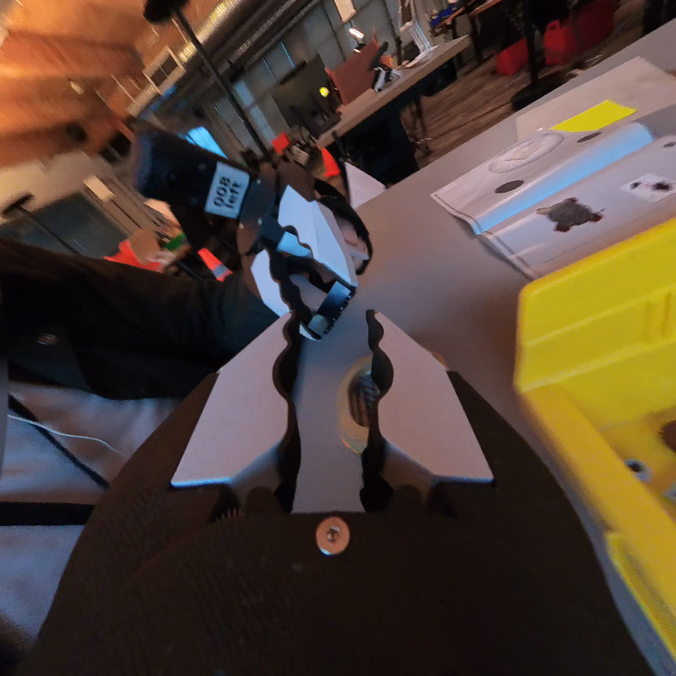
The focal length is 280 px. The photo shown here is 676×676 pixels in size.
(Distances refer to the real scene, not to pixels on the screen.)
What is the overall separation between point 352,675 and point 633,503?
0.11m

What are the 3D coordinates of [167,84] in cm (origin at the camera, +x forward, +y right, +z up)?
(493.0, -297.1, 440.9)

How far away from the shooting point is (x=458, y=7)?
4169 millimetres

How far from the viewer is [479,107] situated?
9.996ft

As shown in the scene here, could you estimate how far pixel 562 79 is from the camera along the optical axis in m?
2.25

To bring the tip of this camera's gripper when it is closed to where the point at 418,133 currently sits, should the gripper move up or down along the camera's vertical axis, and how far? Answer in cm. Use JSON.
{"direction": "up", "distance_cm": 225.3}

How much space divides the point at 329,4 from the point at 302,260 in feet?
24.16

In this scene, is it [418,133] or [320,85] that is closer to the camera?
[418,133]

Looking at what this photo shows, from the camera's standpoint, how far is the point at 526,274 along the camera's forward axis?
25.1 cm

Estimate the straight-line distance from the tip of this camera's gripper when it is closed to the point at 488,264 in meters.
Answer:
0.21

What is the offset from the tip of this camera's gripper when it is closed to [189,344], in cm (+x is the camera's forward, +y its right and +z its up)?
(24.5, -20.7, -2.2)

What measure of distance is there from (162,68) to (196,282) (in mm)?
6816

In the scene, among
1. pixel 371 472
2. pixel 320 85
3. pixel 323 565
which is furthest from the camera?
pixel 320 85

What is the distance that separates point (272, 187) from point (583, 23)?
156.37 inches

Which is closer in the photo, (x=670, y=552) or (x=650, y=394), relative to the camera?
(x=670, y=552)

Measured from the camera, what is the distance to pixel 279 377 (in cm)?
9.4

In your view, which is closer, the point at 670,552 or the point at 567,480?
the point at 670,552

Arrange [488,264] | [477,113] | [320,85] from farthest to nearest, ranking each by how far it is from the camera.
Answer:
1. [320,85]
2. [477,113]
3. [488,264]

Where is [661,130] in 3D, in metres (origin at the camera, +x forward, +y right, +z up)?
(0.286, 0.326, 0.210)

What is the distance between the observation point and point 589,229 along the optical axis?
245mm

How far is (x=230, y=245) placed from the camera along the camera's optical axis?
2.68 m

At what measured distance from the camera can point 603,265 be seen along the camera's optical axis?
10.3 centimetres

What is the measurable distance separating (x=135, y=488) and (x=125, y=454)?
299 millimetres

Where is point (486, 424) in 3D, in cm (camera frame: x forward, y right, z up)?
(7.5, 4.0, -2.3)

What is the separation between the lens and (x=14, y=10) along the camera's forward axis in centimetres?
251.3

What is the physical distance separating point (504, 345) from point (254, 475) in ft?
0.70

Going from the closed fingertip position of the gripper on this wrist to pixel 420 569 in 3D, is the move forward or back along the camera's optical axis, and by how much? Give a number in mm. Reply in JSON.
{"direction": "back", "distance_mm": 107}
